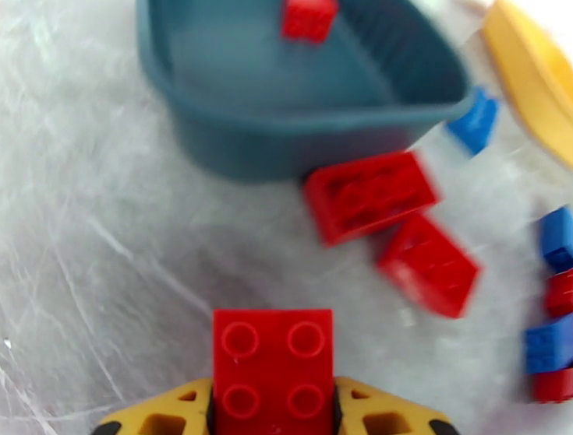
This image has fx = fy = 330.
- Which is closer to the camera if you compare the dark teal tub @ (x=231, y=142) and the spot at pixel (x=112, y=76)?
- the dark teal tub @ (x=231, y=142)
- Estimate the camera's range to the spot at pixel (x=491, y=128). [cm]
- 19.9 cm
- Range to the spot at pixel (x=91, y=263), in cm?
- 13.0 cm
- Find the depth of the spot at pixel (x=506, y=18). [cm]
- 24.4 cm
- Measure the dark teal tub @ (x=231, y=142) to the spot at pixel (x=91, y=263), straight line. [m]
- 0.087 m
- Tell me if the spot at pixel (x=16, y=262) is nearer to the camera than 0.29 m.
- yes
